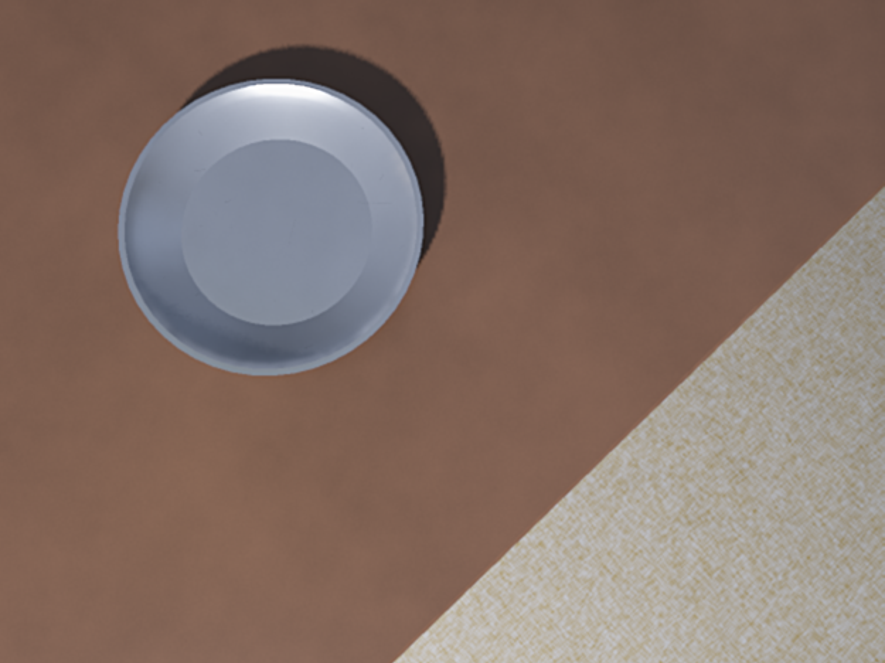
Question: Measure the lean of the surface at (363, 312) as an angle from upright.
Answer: 62°

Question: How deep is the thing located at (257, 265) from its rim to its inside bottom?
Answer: 1.1 cm

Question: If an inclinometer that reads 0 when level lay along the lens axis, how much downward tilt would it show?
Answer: 82°

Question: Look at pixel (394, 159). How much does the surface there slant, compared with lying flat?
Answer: 33°

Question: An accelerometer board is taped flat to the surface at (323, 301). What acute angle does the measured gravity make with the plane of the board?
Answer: 89°

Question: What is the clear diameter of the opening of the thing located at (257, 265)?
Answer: 12.5 cm

